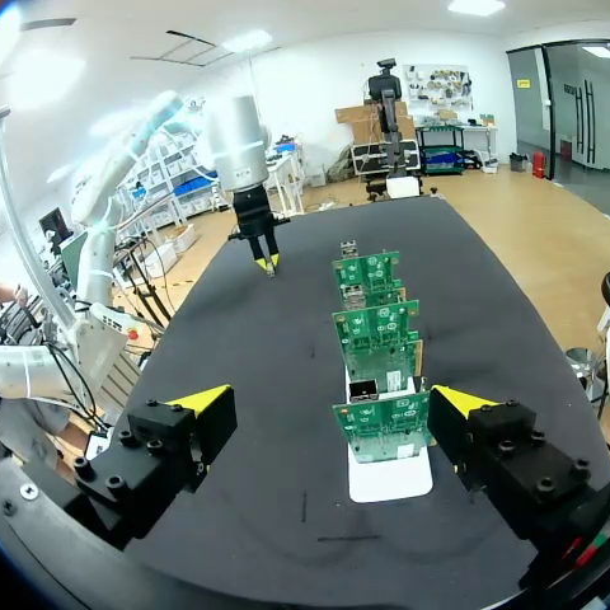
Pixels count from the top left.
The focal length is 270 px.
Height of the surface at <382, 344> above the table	10.5 centimetres
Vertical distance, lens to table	27.7 centimetres
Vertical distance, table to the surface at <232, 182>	21.3 centimetres
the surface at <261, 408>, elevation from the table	0.0 centimetres
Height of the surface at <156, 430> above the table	22.3 centimetres
